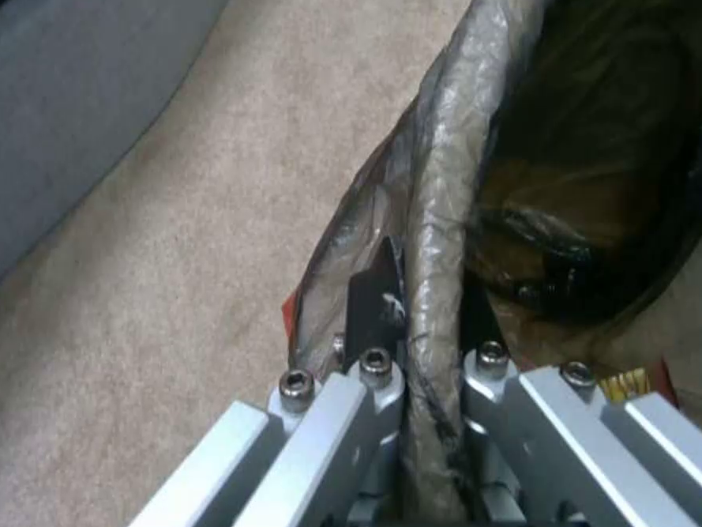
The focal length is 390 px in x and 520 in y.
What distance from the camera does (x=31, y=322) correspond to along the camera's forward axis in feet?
1.491

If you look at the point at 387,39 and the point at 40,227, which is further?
the point at 387,39

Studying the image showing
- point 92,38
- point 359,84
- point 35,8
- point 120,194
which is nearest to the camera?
point 35,8

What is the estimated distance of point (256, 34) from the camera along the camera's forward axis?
67.8 cm

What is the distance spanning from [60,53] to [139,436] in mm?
323

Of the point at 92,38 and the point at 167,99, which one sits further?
the point at 167,99

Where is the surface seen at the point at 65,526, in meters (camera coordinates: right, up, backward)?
(-0.275, -0.191, -0.369)

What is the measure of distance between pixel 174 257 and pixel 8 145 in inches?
7.27

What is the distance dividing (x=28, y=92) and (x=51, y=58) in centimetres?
3.5

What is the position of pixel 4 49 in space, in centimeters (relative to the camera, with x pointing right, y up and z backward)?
(-33.5, 15.5, -37.6)

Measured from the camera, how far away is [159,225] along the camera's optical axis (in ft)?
1.678

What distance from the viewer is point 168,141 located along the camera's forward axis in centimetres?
57.1

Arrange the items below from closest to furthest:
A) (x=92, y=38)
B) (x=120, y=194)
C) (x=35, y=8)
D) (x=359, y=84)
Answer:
1. (x=35, y=8)
2. (x=92, y=38)
3. (x=120, y=194)
4. (x=359, y=84)

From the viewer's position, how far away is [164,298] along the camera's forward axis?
469mm

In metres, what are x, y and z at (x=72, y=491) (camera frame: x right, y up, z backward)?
(-0.279, -0.171, -0.382)

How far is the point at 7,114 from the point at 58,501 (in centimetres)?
30.0

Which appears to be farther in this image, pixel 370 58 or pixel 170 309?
pixel 370 58

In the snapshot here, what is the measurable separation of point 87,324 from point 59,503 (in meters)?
0.148

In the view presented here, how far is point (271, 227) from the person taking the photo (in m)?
0.510

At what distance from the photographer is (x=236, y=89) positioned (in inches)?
24.35

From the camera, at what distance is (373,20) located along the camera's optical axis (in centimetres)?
69.6

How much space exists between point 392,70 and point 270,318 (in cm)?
37.8

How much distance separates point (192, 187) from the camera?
536 mm
